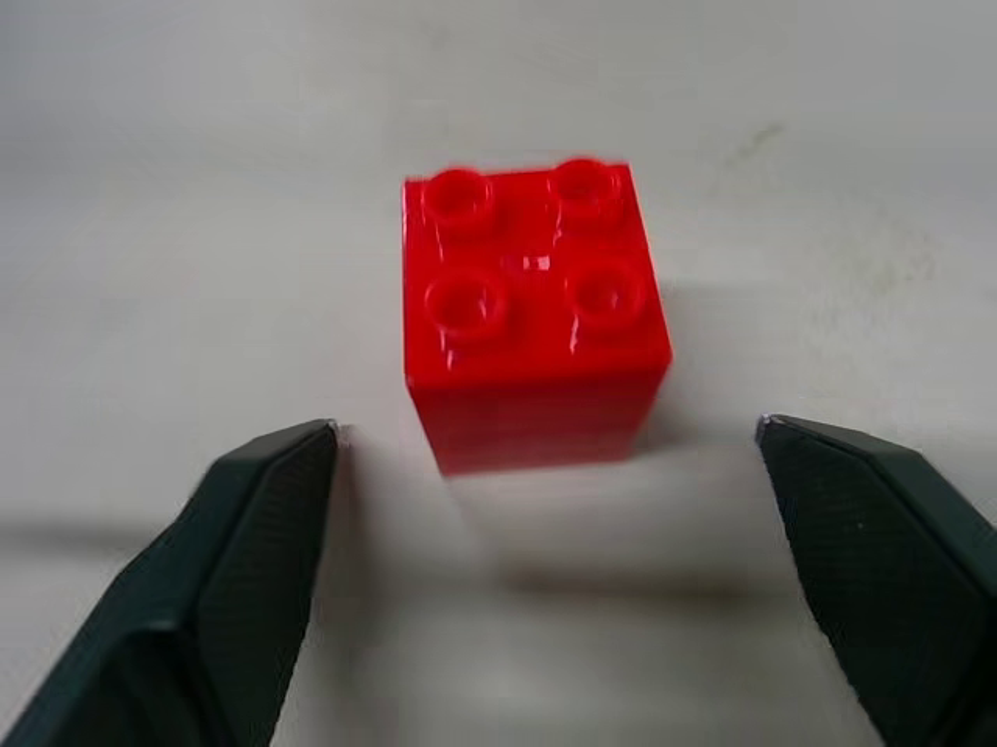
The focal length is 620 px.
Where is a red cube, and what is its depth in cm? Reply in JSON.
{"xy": [538, 349], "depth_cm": 7.6}
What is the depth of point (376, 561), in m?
0.095
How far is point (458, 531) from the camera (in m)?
0.096
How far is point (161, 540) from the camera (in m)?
0.064
